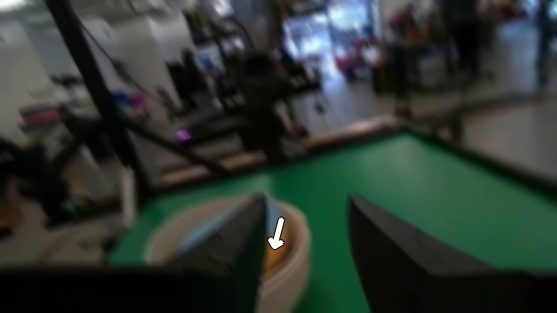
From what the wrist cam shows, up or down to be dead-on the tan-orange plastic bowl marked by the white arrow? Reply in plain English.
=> The gripper should go down.
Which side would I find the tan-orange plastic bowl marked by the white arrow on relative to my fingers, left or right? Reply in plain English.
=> The answer is left.
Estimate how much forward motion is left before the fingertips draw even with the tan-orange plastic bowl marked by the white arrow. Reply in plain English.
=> Around 0.134 meters forward.
